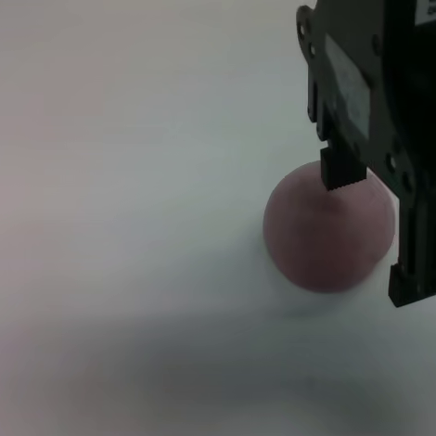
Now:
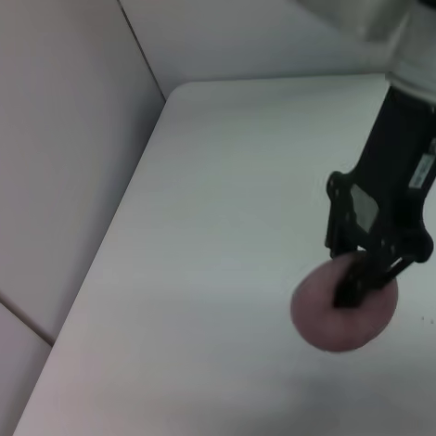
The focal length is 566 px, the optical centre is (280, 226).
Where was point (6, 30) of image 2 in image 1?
out of view
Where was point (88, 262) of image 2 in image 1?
out of view
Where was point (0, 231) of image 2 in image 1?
out of view
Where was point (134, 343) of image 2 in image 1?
out of view
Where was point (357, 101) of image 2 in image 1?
out of view
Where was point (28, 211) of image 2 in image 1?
out of view
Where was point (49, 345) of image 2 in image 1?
out of view
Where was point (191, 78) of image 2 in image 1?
out of view
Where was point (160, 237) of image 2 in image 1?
out of view
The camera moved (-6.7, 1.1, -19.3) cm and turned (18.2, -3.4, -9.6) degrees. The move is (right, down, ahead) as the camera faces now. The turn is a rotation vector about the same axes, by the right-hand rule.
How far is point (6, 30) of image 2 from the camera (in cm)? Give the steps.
In image 1: out of view, so can't triangulate
Depth by eye ≈ 54.0 cm
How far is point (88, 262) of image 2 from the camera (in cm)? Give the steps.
In image 1: out of view, so can't triangulate
Depth by eye ≈ 67.2 cm
